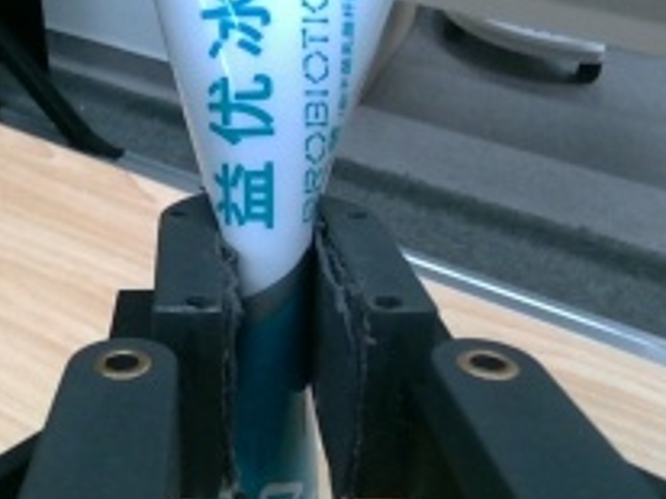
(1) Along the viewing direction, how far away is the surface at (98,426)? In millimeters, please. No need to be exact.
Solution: approx. 60 mm
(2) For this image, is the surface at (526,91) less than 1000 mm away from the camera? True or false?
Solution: false
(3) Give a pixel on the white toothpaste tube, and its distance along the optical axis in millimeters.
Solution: (278,17), 80 mm
